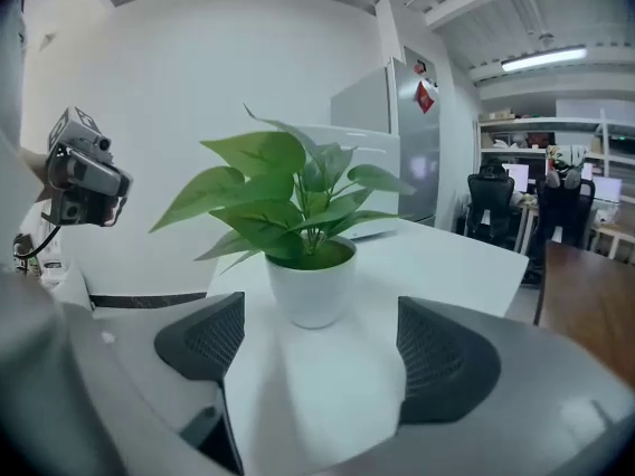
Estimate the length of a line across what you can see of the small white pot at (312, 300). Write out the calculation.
Actual size: about 8.0 cm
Edge pixels: (275, 297), (354, 275)
Apparent size = sqrt((354 - 275)^2 + (297 - 275)^2) = 82 px
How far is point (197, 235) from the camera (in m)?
0.977
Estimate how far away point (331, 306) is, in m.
0.153
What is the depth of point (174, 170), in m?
0.834
